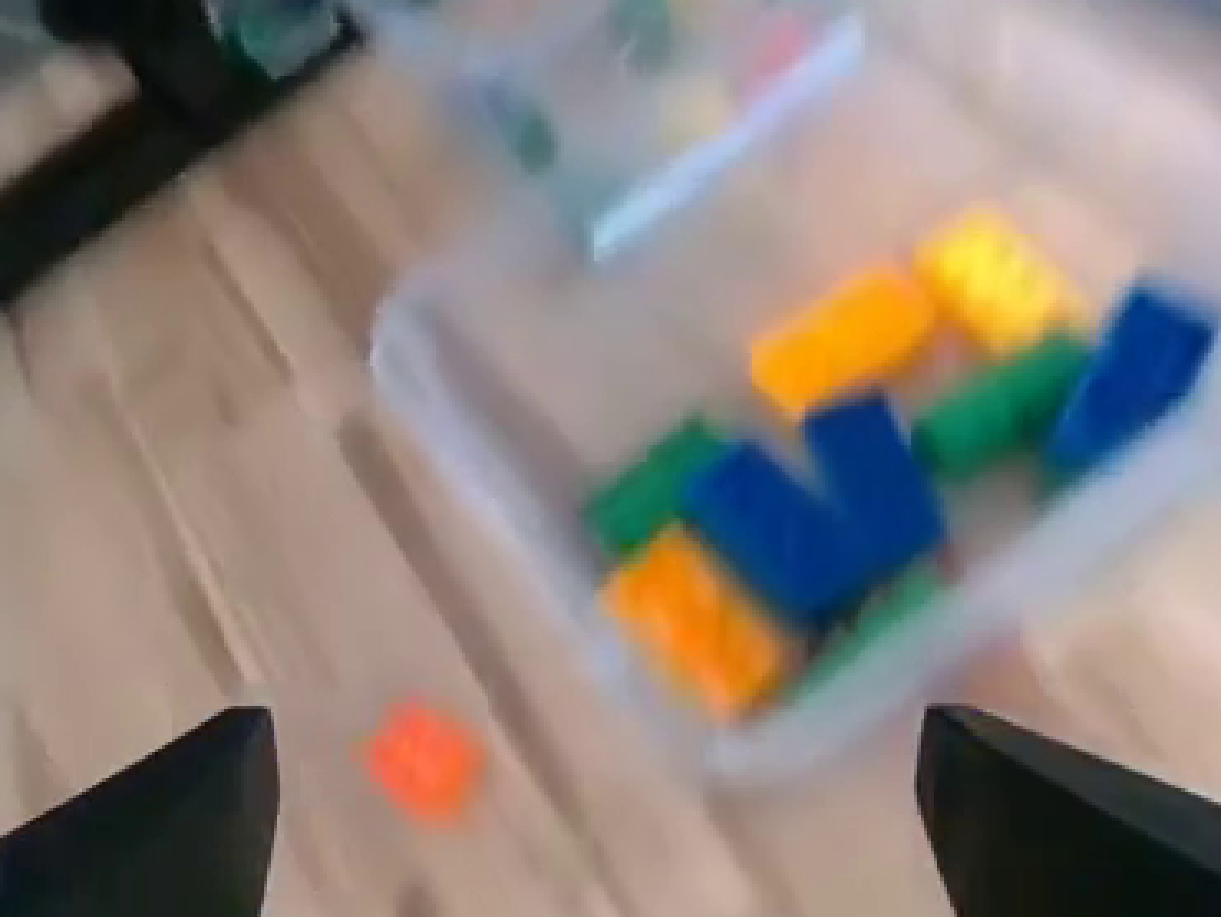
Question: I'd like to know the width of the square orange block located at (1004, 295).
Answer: 4.1cm

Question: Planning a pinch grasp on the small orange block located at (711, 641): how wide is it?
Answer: 4.2cm

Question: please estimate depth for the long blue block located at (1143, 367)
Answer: 35.1cm

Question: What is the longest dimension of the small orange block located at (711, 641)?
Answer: 7.0cm

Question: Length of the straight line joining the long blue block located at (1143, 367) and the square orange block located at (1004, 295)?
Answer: 6.8cm

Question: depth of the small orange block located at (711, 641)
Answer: 39.4cm

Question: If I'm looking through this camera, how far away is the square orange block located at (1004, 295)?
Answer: 40.4cm

